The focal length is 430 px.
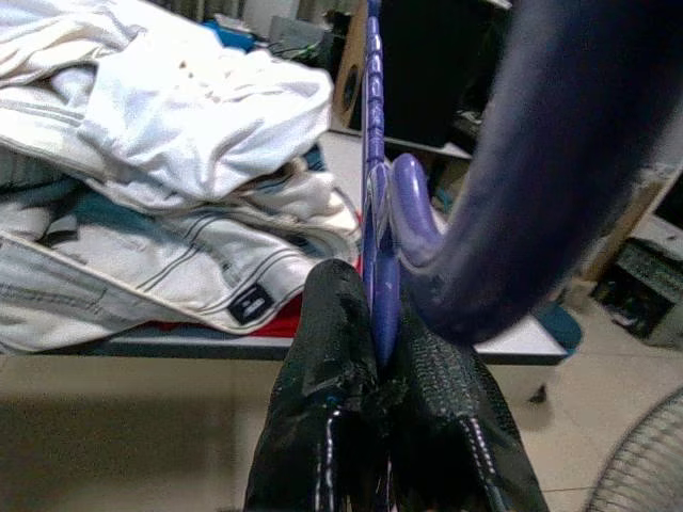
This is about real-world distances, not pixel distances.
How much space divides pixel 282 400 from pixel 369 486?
1.7 centimetres

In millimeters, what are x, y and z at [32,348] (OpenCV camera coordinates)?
(-190, 59, 268)

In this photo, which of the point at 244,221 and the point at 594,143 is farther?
the point at 244,221

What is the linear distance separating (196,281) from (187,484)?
2.333 feet

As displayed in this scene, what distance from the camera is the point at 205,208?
1.075 ft

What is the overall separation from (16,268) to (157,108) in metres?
0.134

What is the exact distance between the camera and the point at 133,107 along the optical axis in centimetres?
29.3

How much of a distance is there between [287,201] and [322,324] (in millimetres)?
276

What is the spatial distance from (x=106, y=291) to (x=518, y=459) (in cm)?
26.5

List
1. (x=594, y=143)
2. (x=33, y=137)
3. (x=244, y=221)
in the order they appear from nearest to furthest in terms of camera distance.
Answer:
(x=594, y=143) < (x=33, y=137) < (x=244, y=221)

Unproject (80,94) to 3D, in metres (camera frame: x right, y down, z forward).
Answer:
(-0.177, -0.108, 0.294)

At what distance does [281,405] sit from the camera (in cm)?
6.0

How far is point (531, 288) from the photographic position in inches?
2.04

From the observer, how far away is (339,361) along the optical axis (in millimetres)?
62

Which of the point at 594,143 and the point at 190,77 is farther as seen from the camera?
the point at 190,77

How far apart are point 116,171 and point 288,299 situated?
0.509 feet

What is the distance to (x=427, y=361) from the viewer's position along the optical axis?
63 mm

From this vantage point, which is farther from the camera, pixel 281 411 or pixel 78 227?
pixel 78 227

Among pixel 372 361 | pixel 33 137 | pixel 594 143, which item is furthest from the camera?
pixel 33 137

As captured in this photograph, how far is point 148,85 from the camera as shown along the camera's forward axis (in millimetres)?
298

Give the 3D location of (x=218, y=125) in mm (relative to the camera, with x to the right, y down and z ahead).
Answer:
(-86, -90, 305)

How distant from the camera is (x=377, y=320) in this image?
74mm

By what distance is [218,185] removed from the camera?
1.006 ft
